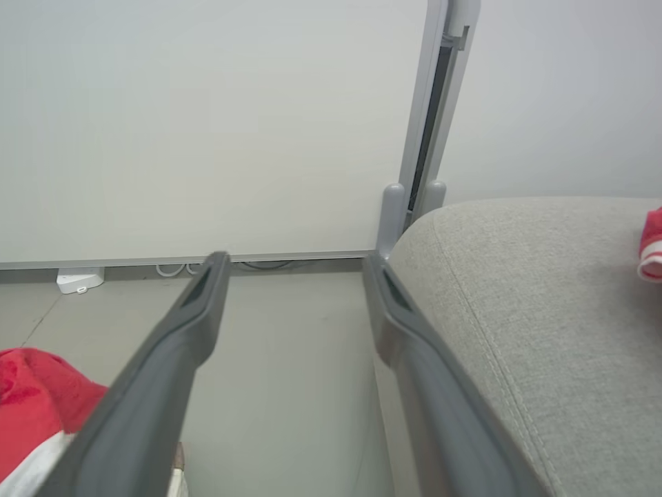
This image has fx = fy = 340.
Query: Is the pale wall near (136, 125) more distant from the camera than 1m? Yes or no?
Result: no
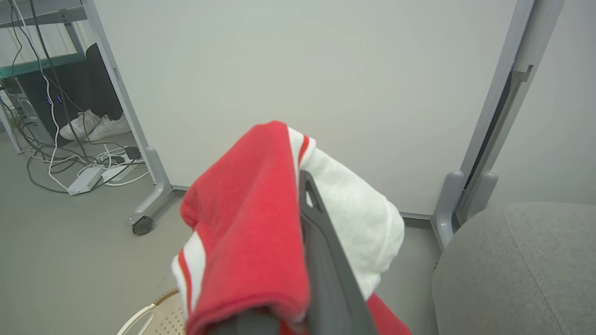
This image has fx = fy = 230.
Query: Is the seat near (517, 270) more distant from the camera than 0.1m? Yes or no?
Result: yes
